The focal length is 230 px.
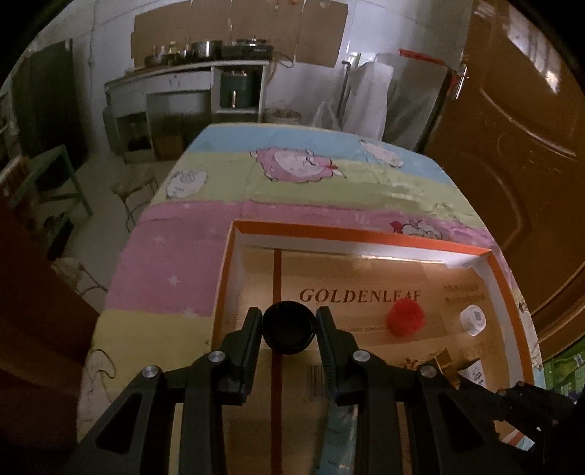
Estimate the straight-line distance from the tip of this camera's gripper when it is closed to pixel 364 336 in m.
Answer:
0.06

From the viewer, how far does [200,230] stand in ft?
0.65

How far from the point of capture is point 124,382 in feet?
0.34

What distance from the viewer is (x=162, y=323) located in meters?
0.14

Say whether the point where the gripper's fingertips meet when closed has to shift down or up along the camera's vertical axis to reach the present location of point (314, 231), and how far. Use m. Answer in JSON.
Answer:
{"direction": "up", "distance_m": 0.054}

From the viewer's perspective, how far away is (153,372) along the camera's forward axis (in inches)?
2.51

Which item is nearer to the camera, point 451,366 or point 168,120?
point 451,366

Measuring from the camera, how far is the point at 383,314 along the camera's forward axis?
0.16 m

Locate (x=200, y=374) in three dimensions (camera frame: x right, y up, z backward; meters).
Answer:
(-0.032, -0.042, -0.067)

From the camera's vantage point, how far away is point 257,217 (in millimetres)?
218

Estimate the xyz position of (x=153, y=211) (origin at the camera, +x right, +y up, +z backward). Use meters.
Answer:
(-0.149, 0.049, -0.208)

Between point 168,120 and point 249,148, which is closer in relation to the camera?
point 249,148

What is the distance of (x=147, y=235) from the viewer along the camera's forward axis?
185 millimetres

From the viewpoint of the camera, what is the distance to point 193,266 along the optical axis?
17.3 centimetres

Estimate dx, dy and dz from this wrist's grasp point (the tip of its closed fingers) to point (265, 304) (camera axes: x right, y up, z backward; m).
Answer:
(-0.018, -0.001, -0.029)

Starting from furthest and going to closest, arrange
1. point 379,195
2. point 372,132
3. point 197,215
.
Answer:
point 372,132 > point 379,195 > point 197,215

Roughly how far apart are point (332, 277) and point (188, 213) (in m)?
0.15

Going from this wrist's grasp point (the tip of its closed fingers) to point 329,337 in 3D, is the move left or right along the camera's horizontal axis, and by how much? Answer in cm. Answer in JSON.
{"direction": "right", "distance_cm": 1.7}

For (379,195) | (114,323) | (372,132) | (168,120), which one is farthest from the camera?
(168,120)

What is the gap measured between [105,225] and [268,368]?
1384 millimetres

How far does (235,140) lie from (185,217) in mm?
202

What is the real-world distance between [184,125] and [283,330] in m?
1.81

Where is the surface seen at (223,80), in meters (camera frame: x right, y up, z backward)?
(-0.438, 1.143, -1.085)

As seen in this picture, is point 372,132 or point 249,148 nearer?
point 249,148

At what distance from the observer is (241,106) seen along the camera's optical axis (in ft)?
4.05

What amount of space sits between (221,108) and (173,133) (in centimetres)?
42.5

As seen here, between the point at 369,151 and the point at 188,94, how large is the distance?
1.61m
